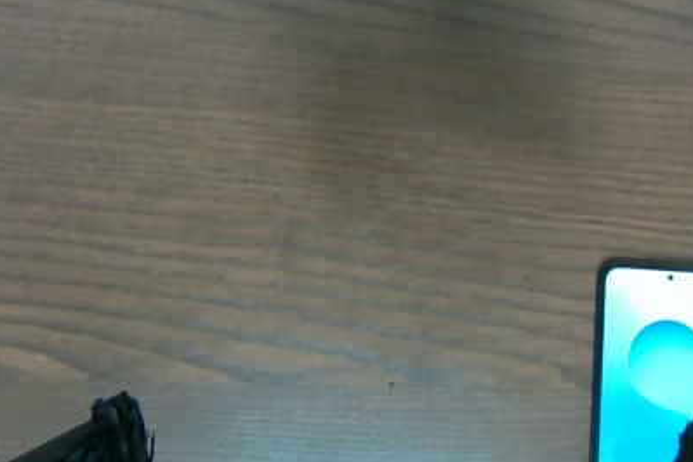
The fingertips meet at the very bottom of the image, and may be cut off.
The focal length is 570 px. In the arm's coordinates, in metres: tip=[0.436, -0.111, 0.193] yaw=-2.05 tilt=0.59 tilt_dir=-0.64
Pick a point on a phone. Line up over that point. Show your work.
Phone: pixel (664, 343)
Spot straight below the gripper: (369, 362)
Gap right in the image ≈ 0.155 m
Gap up in the image ≈ 0.010 m
Image right, in the arm's axes = (cos(yaw), sin(yaw)) = (cos(-2.05), sin(-2.05)) = (-0.461, -0.887)
Image up, in the arm's axes = (-sin(yaw), cos(yaw)) = (0.887, -0.461)
Move = gap right · image right + gap up · image up = 0.155 · (-0.461, -0.887) + 0.010 · (0.887, -0.461) = (-0.063, -0.142) m
Target = tip + move = (0.436, -0.111) + (-0.063, -0.142) = (0.373, -0.253) m
Length of the move = √((-0.063)² + (-0.142)²) = 0.155 m
Lined up to begin with (within 0.02 m)? 0.155 ≥ 0.02, so no
